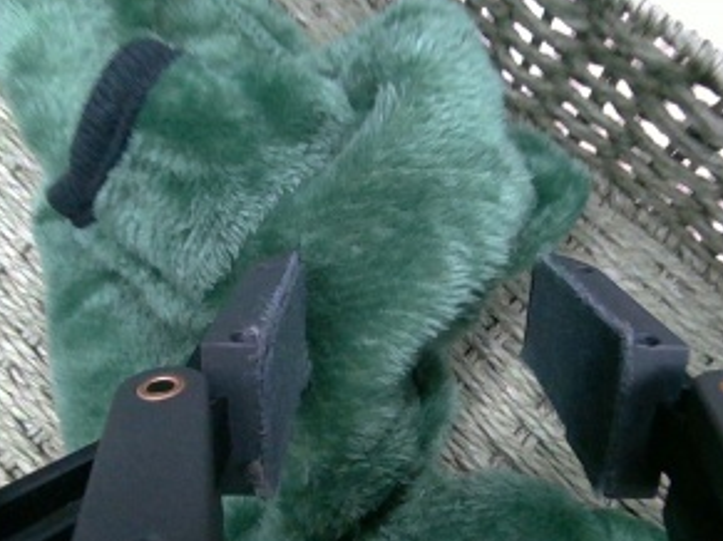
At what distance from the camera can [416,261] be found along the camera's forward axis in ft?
0.303

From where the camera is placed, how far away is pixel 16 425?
161 millimetres

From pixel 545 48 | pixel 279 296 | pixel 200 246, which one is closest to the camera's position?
pixel 279 296

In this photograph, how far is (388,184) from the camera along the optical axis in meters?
0.093

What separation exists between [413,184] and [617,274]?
0.104 m

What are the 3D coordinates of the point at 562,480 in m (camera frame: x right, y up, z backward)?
(0.058, -0.060, -0.155)

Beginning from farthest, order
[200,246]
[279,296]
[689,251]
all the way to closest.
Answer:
[689,251], [200,246], [279,296]

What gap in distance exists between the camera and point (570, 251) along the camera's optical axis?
0.168 metres

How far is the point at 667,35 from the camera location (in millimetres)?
111

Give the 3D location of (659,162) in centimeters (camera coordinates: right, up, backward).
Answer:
(8.1, 2.9, -14.4)

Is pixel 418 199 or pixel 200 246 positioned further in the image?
pixel 200 246

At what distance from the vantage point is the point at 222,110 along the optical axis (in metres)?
0.112

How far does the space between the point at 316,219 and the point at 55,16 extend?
10.8 cm

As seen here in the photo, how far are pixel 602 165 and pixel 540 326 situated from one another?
89 mm

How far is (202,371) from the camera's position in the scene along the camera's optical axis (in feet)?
0.239

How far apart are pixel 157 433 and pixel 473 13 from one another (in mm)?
143

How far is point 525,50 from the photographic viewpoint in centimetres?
14.9

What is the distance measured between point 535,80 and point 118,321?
130 mm

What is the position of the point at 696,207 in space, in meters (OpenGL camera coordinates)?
(0.093, 0.018, -0.147)

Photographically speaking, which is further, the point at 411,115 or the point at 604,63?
the point at 604,63

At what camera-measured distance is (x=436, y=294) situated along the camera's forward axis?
0.301 feet

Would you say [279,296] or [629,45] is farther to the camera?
[629,45]
